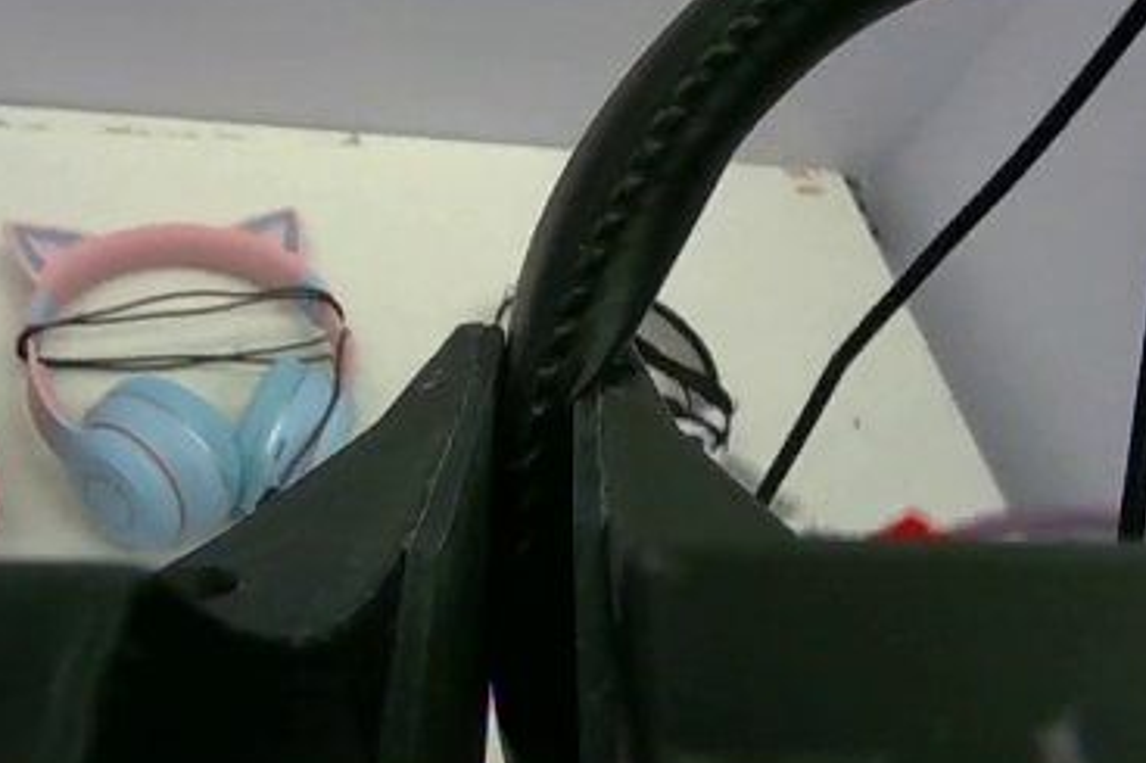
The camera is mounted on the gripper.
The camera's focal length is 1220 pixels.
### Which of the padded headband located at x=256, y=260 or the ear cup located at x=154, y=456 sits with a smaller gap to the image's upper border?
the padded headband

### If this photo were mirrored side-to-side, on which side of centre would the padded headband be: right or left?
right

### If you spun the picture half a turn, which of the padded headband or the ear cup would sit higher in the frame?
the ear cup

